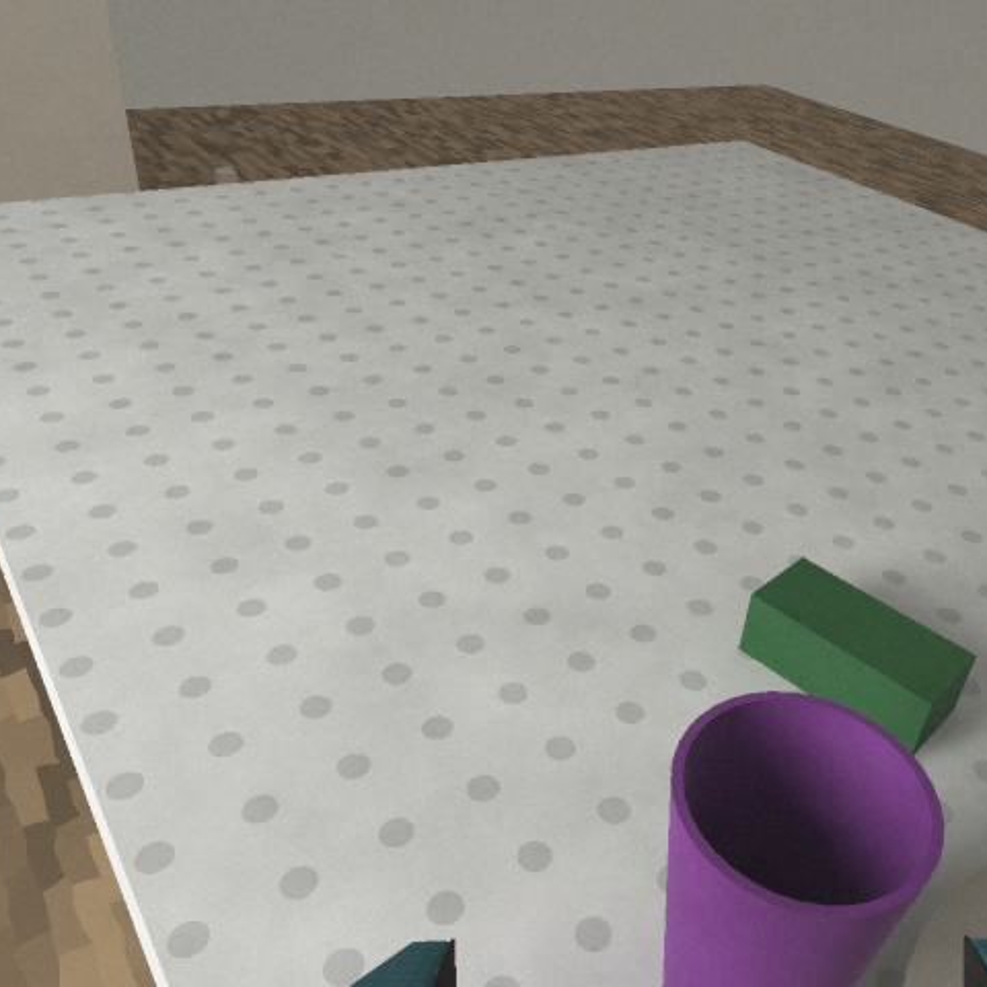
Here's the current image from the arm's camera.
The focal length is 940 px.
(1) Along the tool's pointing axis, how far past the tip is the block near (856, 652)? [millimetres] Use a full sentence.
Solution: Depth-wise, along the approach, the block near (856, 652) lies in front of the fingers by 226 mm.
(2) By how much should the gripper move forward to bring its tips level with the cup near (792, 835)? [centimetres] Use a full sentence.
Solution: Moving straight along its axis, the tool tip reaches the level of the cup near (792, 835) after 12.4 cm.
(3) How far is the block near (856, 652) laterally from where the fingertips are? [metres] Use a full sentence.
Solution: Measured left/right from the fingertips, the block near (856, 652) sits 0.075 m to the right.
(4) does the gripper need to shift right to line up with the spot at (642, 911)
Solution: Nope.
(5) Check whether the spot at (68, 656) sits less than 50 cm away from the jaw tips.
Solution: Yep.
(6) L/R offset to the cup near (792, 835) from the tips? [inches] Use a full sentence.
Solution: Measured sideways from the fingers, the position of the cup near (792, 835) is 1.3 in to the right.
